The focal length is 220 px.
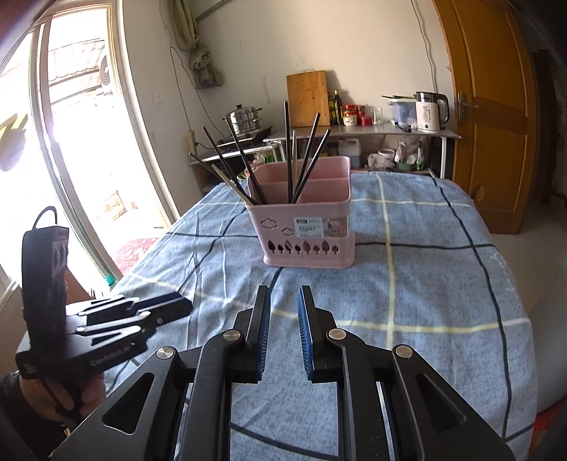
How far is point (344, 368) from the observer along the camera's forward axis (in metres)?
0.061

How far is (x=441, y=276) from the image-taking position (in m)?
0.245

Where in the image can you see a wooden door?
[488, 106]

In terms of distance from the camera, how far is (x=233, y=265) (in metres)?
0.367

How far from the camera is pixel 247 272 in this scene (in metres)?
0.346

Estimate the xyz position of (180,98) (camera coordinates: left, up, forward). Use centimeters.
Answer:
(77.6, 106.6, 127.5)

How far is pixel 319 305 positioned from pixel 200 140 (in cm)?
171.1

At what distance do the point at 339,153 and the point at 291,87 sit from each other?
0.633 meters

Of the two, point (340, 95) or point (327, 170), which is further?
point (340, 95)

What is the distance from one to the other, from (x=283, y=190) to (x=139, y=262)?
398 mm

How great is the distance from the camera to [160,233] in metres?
2.127

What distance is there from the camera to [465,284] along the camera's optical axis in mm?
218

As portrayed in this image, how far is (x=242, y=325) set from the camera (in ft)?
0.284

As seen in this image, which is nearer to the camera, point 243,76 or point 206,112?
point 243,76

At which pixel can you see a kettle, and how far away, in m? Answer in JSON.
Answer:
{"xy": [430, 111], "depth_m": 0.815}

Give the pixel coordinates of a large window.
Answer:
(70, 142)

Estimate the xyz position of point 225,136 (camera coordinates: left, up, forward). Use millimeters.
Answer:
(518, 935, 1806)

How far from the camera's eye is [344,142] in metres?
1.407

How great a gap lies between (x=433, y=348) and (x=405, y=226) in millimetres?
234
